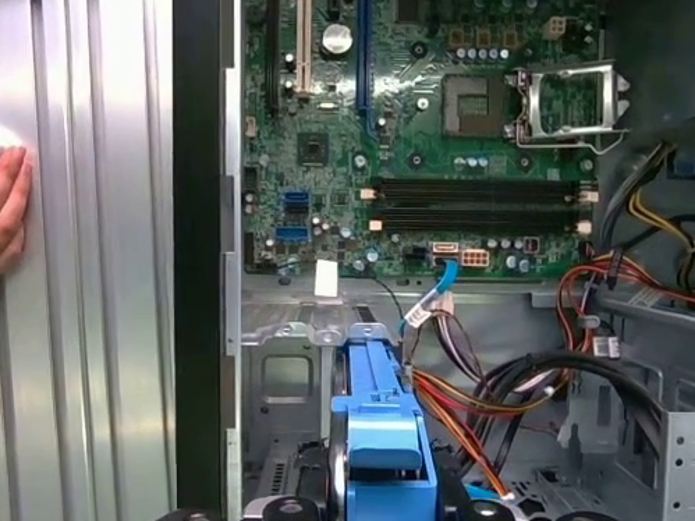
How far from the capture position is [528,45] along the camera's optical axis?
38.3 centimetres

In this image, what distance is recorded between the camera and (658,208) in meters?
0.404

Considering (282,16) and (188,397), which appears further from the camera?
(282,16)

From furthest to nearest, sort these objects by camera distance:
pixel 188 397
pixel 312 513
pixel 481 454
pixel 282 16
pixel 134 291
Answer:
pixel 134 291, pixel 282 16, pixel 481 454, pixel 188 397, pixel 312 513

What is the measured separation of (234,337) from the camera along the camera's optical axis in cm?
23.4

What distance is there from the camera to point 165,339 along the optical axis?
0.401 metres

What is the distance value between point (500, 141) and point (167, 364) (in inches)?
11.32

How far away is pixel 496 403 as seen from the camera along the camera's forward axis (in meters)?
0.336

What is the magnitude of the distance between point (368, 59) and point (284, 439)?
27.7 cm

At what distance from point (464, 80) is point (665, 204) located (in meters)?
0.173

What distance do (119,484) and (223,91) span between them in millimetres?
319

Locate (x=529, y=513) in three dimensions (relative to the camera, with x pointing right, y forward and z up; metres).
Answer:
(0.119, 0.359, -0.166)

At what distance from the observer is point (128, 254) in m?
0.398

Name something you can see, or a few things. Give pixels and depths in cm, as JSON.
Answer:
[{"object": "disk", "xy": [386, 472], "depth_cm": 13.5}]

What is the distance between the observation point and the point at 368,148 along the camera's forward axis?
0.383m

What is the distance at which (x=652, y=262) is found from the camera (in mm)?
405

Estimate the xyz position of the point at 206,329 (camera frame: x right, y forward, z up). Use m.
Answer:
(-0.058, 0.227, -0.029)

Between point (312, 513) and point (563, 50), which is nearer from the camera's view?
point (312, 513)
